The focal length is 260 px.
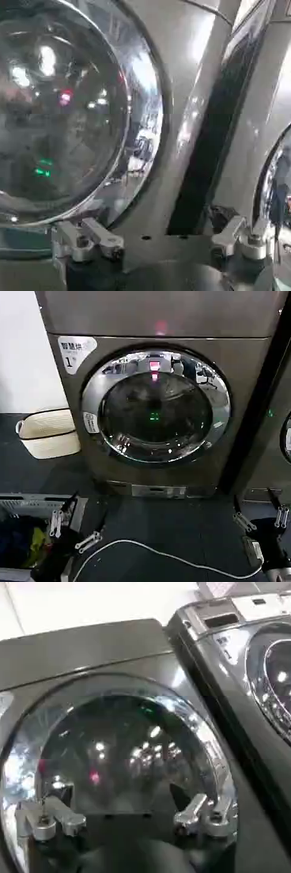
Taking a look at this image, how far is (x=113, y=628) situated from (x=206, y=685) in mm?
352

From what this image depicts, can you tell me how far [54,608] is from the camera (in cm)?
182.9

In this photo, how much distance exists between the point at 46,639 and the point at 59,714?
23.7 cm

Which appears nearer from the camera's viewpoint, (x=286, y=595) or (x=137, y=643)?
(x=137, y=643)

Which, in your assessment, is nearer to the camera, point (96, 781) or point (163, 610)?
point (96, 781)

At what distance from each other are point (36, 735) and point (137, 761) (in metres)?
0.257

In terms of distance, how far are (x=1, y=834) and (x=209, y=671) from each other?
741mm

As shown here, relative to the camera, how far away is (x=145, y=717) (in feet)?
2.278

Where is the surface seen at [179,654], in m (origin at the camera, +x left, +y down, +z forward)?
(-0.117, -0.257, 0.943)

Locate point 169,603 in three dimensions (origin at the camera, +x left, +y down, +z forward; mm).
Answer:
(-204, -1086, 2341)

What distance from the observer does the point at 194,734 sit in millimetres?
697

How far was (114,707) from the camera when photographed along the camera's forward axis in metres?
0.658

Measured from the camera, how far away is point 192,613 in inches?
36.12

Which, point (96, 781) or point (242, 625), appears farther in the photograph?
point (242, 625)

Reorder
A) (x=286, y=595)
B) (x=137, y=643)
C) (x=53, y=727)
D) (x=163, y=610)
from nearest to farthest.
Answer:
(x=53, y=727) < (x=137, y=643) < (x=286, y=595) < (x=163, y=610)

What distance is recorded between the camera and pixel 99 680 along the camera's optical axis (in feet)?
2.125

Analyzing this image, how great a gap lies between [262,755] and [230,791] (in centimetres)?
21.1

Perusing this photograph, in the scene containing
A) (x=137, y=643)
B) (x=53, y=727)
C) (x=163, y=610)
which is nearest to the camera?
(x=53, y=727)

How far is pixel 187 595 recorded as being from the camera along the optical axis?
2491 millimetres

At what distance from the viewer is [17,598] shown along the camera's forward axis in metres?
1.733

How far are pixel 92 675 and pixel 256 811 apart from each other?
57.4cm

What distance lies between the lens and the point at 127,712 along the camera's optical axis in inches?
26.63

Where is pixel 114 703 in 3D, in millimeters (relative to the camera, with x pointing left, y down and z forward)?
(78, -61, 654)
